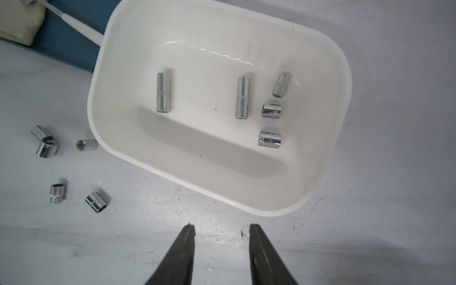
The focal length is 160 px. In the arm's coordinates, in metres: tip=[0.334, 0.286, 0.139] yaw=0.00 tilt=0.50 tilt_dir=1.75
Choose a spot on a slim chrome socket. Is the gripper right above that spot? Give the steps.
Slim chrome socket: pixel (241, 114)
Spot straight below the gripper: (230, 201)
Offset right in the picture ≈ 0.011 m
Offset up in the picture ≈ 0.088 m
Picture right, in the arm's axes = (cos(yaw), sin(yaw)) = (cos(0.00), sin(0.00)) = (1.000, 0.000)
Picture up, in the arm's axes = (-sin(yaw), cos(yaw)) = (0.000, 1.000)
Move = offset right · picture right + offset up · picture up = 0.011 · (1.000, 0.000) + 0.088 · (0.000, 1.000) = (0.011, 0.088) m
Goal = tip + move = (0.334, 0.286) + (0.011, 0.088) = (0.345, 0.374) m
Distance to move = √(0.011² + 0.088²) = 0.089 m
Lined up (within 0.02 m)? 0.089 ≥ 0.02, so no
